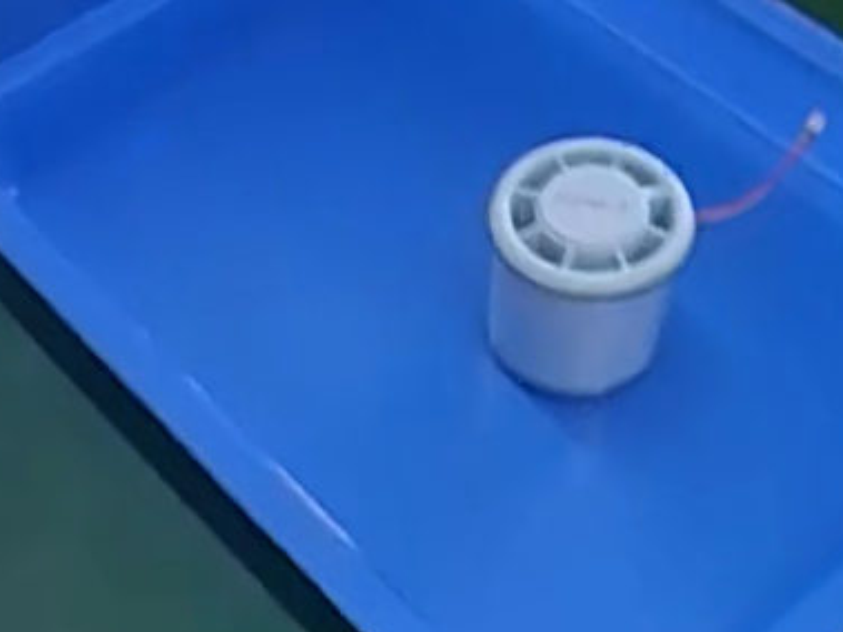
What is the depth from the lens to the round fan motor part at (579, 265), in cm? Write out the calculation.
Edges: (590, 135), (590, 395)
True span across the view ~ 7.9 cm
Span in pixels = 395 - 135 = 260 px
Focal length ~ 1450 px
Distance from the camera = focal length * true span / span in pixels = 1450 * 7.9 / 260 = 44.1 cm
